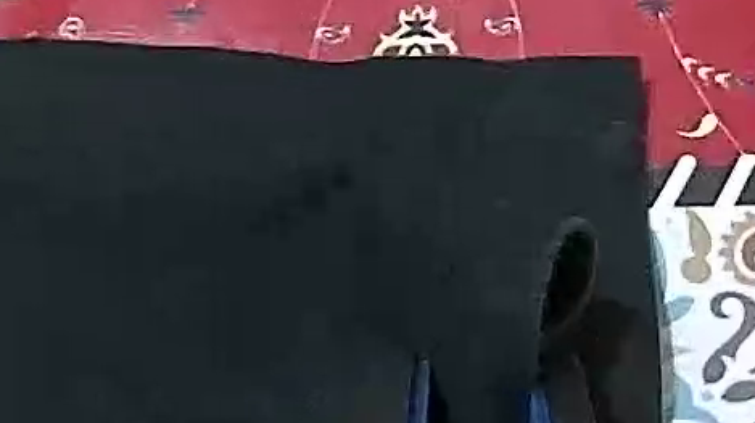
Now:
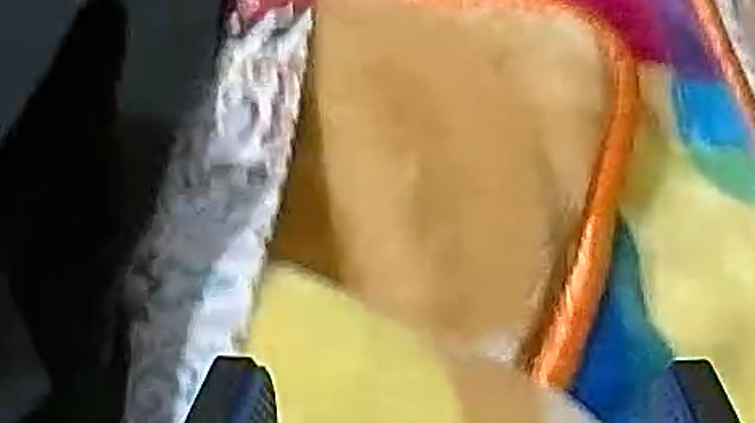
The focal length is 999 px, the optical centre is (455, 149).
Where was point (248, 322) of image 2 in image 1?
out of view
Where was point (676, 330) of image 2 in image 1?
out of view
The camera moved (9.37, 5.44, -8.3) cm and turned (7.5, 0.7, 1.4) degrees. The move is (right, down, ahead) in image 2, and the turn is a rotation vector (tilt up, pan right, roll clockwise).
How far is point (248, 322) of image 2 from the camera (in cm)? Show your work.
Same point in image 1: out of view, so can't triangulate
Depth ≈ 18.0 cm
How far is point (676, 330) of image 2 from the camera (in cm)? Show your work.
Same point in image 1: out of view, so can't triangulate
Depth ≈ 25.7 cm
